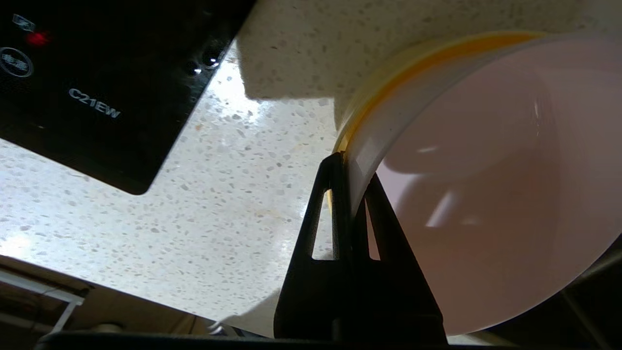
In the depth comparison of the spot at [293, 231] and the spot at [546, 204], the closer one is the spot at [546, 204].
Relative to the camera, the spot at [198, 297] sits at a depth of 25 centimetres.
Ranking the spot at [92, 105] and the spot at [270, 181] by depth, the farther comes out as the spot at [270, 181].
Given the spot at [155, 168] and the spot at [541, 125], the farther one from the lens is the spot at [155, 168].
